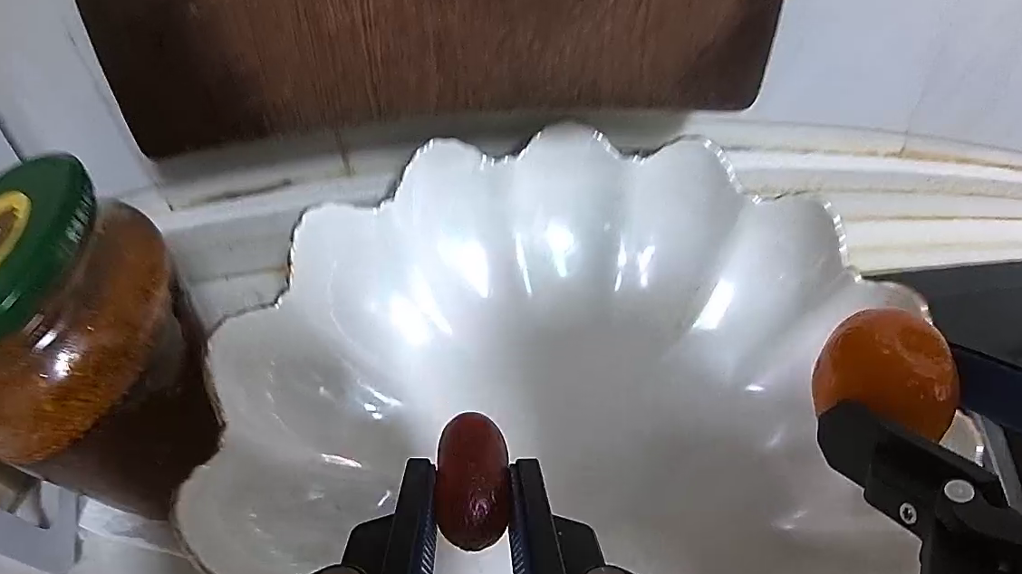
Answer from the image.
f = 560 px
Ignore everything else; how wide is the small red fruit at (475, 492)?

0.6 in

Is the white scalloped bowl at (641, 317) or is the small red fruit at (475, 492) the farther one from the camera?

The white scalloped bowl

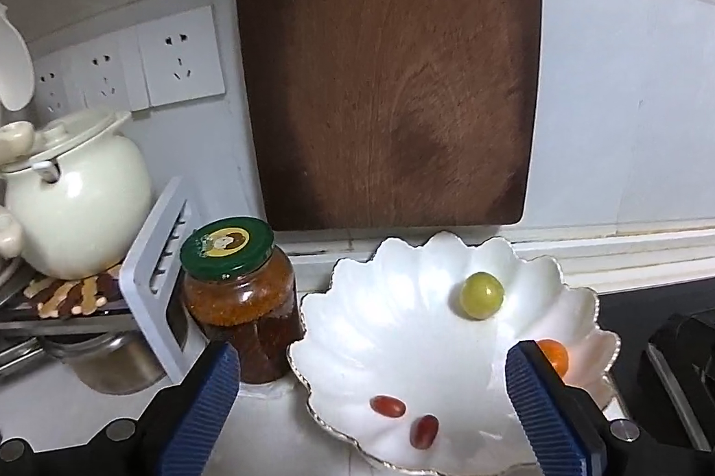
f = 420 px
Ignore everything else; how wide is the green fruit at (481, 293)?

1.8 in

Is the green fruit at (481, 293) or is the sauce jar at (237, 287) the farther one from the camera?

The green fruit

